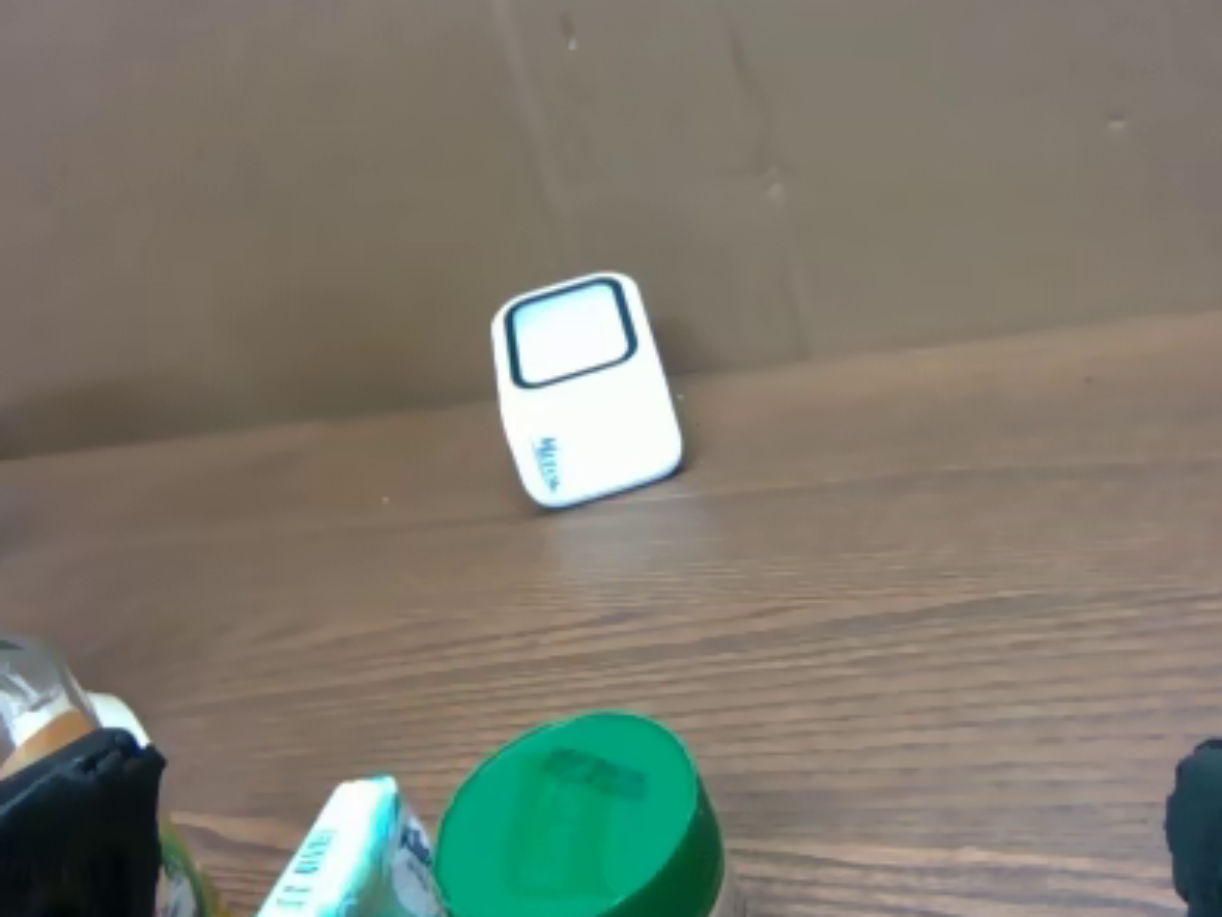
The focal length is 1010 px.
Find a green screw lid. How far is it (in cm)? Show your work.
Pixel: (579, 840)
Endpoints: (439, 847), (722, 847)
Apparent size = 722 − 439 = 283 px
Actual size ≈ 6.7 cm
Distance = focal length × actual size ÷ apparent size = 1010 × 6.7 ÷ 283 = 23.9 cm
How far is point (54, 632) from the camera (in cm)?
57.7
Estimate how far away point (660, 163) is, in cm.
62.0
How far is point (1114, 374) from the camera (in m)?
0.54
